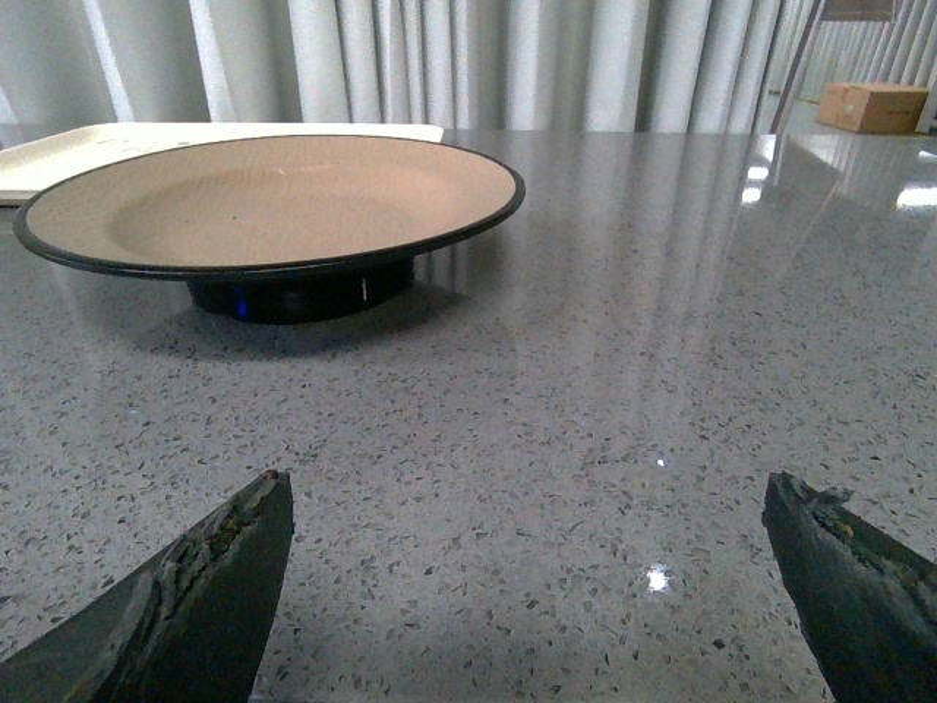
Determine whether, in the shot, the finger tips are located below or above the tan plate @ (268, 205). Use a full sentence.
In the shot, the finger tips are below the tan plate @ (268, 205).
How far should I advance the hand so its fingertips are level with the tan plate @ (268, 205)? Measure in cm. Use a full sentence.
The approach-axis offset between the TCP and the tan plate @ (268, 205) is 25.2 cm.
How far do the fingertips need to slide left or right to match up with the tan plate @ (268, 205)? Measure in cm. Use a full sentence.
Measured sideways from the fingers, the position of the tan plate @ (268, 205) is 12.2 cm to the left.
